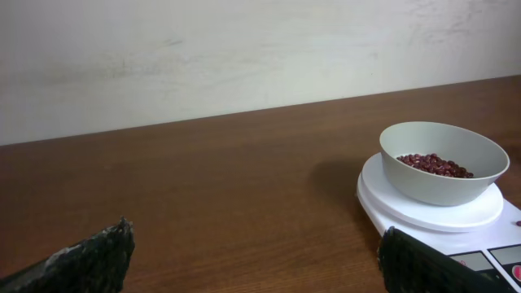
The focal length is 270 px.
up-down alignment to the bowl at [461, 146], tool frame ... Down by 6.5 centimetres.
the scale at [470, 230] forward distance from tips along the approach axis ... 12.6 centimetres.
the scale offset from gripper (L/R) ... Right by 20.8 centimetres.
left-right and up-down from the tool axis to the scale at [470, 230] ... Right by 20.8 centimetres / down by 11.6 centimetres.
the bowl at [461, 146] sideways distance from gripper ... Right by 23.9 centimetres.
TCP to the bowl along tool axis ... 21.0 centimetres.
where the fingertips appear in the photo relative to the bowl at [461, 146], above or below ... Below.
